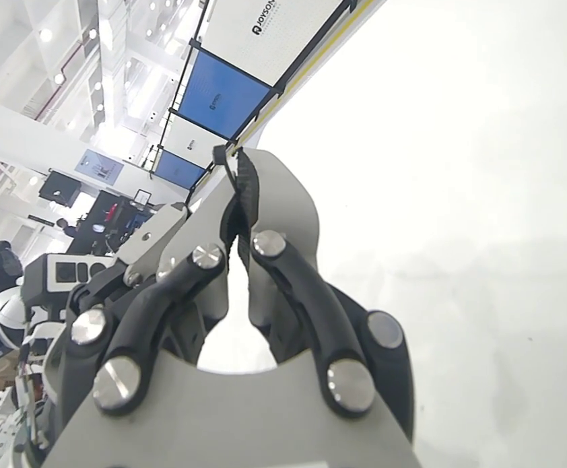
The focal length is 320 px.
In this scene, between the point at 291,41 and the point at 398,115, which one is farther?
the point at 291,41

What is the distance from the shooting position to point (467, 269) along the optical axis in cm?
19.0

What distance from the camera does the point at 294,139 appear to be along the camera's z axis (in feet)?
1.563

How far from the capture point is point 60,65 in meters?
5.611

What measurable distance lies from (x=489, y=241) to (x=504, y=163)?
0.153ft

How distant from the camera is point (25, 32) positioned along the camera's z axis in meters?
4.575

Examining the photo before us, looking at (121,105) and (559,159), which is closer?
(559,159)

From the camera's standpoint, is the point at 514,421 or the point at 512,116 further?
the point at 512,116

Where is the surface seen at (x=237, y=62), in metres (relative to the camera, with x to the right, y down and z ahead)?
(-0.441, -1.722, 2.755)

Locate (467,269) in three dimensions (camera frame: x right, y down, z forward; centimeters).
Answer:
(10.0, 1.6, 19.0)

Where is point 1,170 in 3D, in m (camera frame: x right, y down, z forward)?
(-5.766, -1.264, 5.330)

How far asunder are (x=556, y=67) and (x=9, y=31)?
24.638ft

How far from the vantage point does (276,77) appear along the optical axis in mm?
2871

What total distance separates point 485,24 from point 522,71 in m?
0.066

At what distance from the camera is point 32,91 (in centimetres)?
533.3

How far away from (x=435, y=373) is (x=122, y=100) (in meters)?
7.788

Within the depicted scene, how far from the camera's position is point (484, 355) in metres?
0.171

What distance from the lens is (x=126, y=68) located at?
6053mm

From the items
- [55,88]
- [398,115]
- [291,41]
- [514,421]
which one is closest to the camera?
[514,421]

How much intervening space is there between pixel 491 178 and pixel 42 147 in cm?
637.5

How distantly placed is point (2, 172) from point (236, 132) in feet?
17.597

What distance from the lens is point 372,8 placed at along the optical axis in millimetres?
1864

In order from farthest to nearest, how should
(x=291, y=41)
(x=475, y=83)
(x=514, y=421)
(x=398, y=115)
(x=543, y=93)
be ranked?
1. (x=291, y=41)
2. (x=398, y=115)
3. (x=475, y=83)
4. (x=543, y=93)
5. (x=514, y=421)
